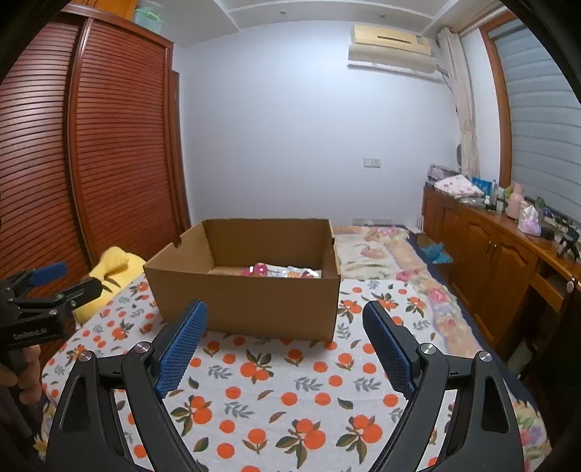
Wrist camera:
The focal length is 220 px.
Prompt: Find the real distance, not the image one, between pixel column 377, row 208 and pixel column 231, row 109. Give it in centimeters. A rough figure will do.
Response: 176

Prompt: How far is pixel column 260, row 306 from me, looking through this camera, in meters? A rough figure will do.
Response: 0.30

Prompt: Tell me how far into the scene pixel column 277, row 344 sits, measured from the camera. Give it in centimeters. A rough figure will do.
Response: 32

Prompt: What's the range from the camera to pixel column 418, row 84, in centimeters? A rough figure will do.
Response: 151

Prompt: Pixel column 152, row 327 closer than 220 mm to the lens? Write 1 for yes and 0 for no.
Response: 0

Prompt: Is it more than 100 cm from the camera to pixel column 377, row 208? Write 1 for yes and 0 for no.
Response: 1

